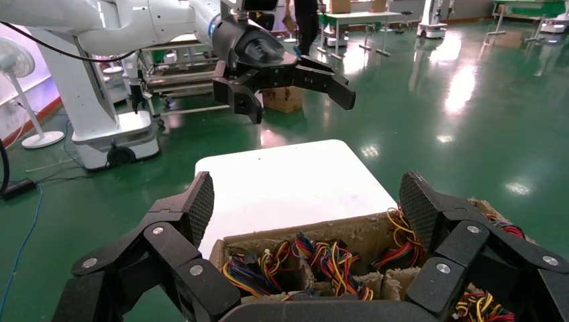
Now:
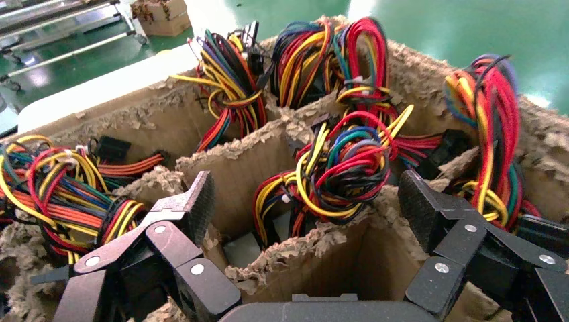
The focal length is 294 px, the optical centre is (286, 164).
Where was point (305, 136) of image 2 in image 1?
hidden
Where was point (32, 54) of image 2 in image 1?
[176, 100]
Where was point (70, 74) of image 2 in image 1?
[200, 123]
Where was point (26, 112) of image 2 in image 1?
[201, 164]
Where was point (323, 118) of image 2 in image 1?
hidden
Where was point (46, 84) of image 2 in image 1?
[180, 127]
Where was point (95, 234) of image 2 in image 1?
hidden
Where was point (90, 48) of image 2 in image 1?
[219, 107]
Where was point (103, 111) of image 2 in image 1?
[340, 224]
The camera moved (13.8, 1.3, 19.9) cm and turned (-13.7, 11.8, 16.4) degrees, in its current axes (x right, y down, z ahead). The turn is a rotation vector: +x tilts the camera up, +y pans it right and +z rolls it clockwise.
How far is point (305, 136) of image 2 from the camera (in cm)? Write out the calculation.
In image 1: hidden, so can't triangulate
Depth ~ 21.4 cm
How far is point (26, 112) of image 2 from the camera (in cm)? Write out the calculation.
In image 1: (201, 164)
Lens distortion: small
Corrected for the turn = (201, 164) rotated by (13.7, -11.8, -16.4) degrees = (122, 126)
Shift in x = 122 - 26 = 96 px
Pixels from centre = 122 - 286 = -164 px
Depth = (focal length * move right - pixels from centre * move ahead) / shift = (294 * 13.8 - (-164) * 19.9) / 96 = (4057.2 - (-3263.6)) / 96 = 7320.8 / 96 = 76.3 cm
